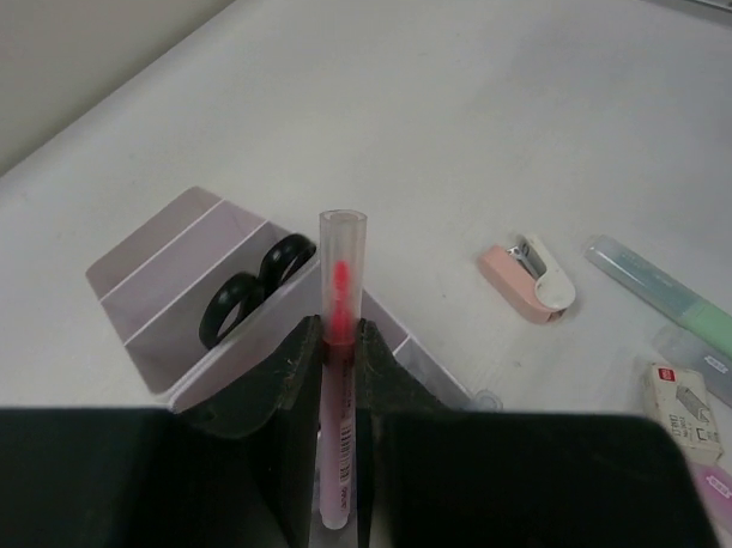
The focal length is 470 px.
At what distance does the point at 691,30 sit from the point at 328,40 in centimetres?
34.9

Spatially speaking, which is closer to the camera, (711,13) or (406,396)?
(406,396)

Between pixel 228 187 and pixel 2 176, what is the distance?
0.235 meters

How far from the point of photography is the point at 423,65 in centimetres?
45.6

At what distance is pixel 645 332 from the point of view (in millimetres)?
312

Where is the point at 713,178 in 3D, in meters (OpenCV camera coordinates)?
(0.269, -0.074, 0.365)

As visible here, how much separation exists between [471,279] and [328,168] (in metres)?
0.158

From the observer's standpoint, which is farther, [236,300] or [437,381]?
[437,381]

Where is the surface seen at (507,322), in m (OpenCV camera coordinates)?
(0.097, 0.033, 0.324)

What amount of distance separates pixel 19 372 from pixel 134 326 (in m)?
0.147

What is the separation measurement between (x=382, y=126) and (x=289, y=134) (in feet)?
0.281

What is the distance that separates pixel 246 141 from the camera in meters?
0.428

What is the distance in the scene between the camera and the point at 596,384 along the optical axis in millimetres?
299

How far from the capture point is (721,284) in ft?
1.062

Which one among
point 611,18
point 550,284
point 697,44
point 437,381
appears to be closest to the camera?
point 437,381

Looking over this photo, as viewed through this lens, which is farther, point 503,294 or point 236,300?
point 503,294

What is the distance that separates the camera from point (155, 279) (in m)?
0.271

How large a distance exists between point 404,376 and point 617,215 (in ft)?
1.063

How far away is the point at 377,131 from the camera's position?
42.0 centimetres

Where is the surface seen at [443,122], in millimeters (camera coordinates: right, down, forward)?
(69, -135, 418)

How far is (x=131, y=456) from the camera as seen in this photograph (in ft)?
0.105

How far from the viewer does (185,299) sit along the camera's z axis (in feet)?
0.749

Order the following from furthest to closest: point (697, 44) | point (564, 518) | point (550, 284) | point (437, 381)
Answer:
point (697, 44)
point (550, 284)
point (437, 381)
point (564, 518)
